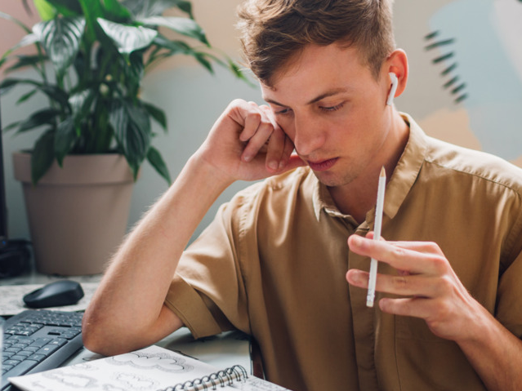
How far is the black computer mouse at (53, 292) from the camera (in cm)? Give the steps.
Endpoints: (23, 298), (82, 290)
Physical size ≈ 12.2 cm
Size in the image = √((82 - 23)² + (298 - 290)²) = 60 px
Focal length ≈ 610 px
Distance from the camera = focal length × physical size / size in the image = 610 × 12.2 / 60 = 124.0 cm
